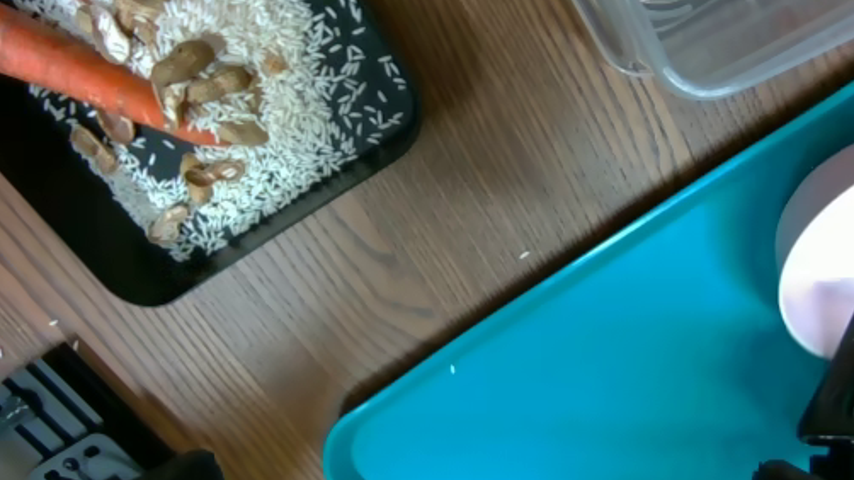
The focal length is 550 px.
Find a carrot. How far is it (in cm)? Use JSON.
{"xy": [7, 43], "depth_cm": 24.6}
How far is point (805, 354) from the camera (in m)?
0.322
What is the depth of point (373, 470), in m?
0.359
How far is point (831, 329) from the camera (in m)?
0.292
